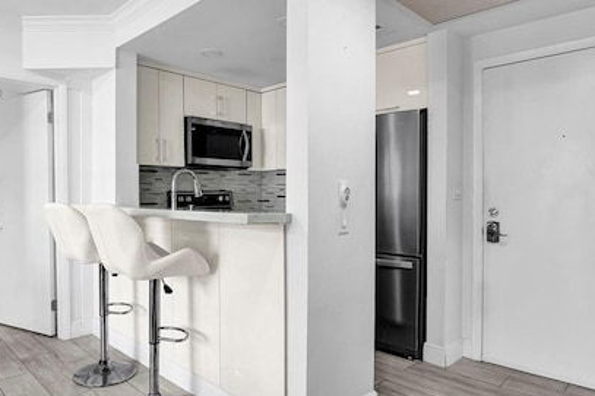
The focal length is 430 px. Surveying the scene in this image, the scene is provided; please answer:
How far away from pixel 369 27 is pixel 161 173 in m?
2.39

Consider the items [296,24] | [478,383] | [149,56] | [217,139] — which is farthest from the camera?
[217,139]

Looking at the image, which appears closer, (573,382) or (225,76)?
(573,382)

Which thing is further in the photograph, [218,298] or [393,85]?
[393,85]

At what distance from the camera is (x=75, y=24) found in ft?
10.1

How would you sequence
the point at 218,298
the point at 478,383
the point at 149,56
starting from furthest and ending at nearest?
the point at 149,56, the point at 478,383, the point at 218,298

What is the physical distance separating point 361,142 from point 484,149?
1423 mm

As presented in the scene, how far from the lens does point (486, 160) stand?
3243 mm

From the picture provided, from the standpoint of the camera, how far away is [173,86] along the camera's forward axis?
367cm

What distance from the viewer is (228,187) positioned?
4549 mm

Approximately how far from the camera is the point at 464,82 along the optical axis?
330 centimetres

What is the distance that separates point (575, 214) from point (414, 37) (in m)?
1.58

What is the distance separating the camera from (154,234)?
9.07ft

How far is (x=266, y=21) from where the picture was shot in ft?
8.99

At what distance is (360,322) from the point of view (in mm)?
2246

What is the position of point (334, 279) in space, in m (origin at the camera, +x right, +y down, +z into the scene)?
(0.16, 0.39, 2.05)

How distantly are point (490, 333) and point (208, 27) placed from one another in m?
2.89

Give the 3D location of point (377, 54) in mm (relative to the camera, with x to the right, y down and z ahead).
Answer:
(594, -1092, 3393)

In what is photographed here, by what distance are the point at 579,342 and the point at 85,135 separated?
151 inches

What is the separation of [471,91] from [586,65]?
66 centimetres

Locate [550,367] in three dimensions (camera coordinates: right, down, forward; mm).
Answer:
(1634, 1113, 2996)

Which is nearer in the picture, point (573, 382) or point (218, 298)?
point (218, 298)

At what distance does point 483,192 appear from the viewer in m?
3.26
